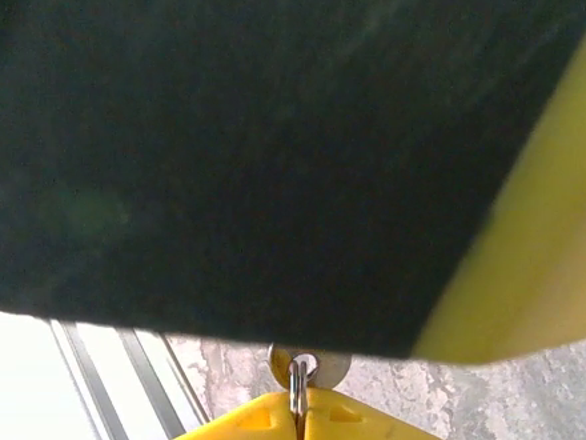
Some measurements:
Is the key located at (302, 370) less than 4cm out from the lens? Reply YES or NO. NO
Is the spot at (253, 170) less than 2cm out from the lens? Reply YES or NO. NO
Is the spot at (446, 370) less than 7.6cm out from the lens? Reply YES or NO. NO
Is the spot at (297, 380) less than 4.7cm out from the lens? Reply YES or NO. NO
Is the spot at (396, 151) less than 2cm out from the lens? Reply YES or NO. NO
